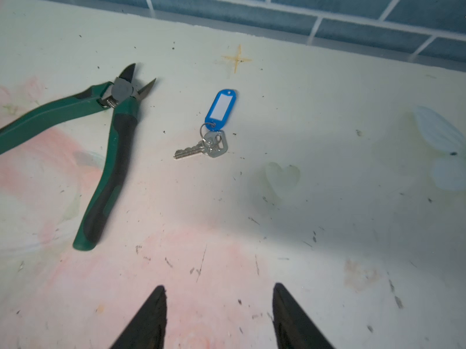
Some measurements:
Query: The keys at (215, 142): lateral and vertical shift needed to align the TCP? Reply in plain English.
Result: The offset is 0.1 cm right and 3.1 cm up.
Query: The pliers at (114, 151): lateral and vertical shift needed to align the TCP? Reply in plain English.
Result: The offset is 9.3 cm left and 2.9 cm up.
Query: Teleop check — nudging the hand 8 cm forward, would it still be short of the keys at (215, 142)? True or false?
Result: true
Query: How far in front of the tool tip does the pliers at (114, 151) sit along the approach axis, ignoring sideways offset? Reply in plain English.
Result: Around 11.4 cm to go.
